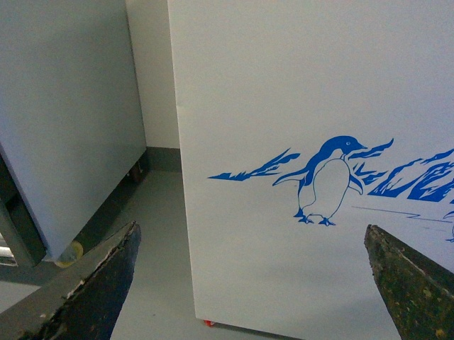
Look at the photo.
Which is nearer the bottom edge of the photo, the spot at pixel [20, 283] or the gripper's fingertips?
the spot at pixel [20, 283]

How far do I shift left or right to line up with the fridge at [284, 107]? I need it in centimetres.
right by 5.6

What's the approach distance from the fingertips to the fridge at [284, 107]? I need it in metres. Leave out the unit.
0.233

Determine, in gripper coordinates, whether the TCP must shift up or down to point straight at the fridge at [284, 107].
down

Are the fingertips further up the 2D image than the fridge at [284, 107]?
no

